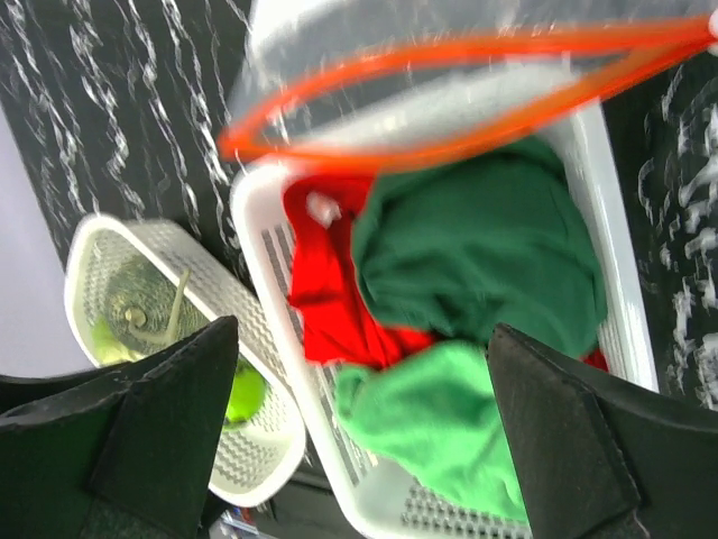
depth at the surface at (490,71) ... 233 mm
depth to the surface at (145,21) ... 464 mm
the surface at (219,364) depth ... 132 mm
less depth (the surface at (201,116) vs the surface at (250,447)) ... The surface at (201,116)
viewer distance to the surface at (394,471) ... 433 mm
